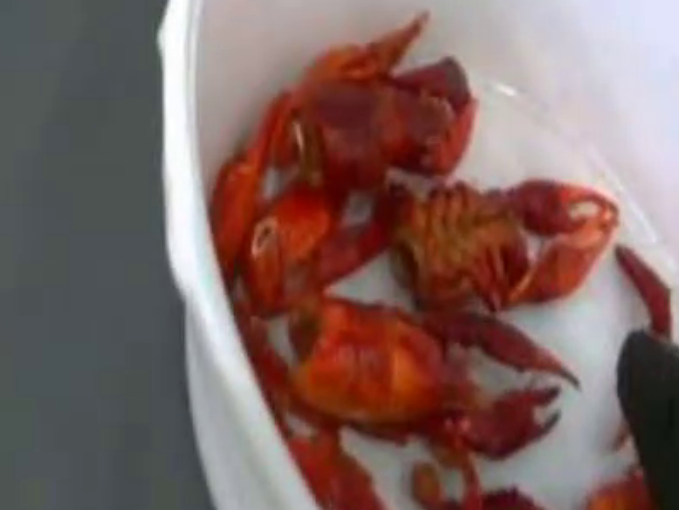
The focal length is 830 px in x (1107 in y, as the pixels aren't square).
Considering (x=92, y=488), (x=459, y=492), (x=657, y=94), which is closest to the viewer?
(x=92, y=488)

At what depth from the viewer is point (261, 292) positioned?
0.233m

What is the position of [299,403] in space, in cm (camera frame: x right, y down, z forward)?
(-1.2, 3.1, 23.0)

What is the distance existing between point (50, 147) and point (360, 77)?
0.099 meters

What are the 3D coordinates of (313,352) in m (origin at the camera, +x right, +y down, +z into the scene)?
(-0.008, 0.020, 0.224)

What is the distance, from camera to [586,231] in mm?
294

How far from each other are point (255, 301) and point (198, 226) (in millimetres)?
84

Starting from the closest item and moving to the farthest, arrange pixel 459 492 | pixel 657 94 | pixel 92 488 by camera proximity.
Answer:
pixel 92 488, pixel 459 492, pixel 657 94

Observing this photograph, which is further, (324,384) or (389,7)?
(389,7)

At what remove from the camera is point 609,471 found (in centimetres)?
27.1

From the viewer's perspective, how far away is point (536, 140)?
0.305 meters

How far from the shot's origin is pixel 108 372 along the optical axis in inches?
9.14

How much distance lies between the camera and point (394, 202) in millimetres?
260

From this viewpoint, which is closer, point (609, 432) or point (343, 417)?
point (343, 417)

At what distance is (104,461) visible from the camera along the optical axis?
0.728ft

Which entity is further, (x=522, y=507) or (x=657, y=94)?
(x=657, y=94)

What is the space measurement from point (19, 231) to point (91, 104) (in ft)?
0.141

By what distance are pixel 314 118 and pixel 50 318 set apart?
8.9cm

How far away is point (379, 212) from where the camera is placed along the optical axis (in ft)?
0.847

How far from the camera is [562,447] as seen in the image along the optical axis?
0.269 meters

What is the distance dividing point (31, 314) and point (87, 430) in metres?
0.031

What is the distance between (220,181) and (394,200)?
0.054 meters

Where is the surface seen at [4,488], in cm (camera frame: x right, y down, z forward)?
(-8.9, 4.7, 20.9)
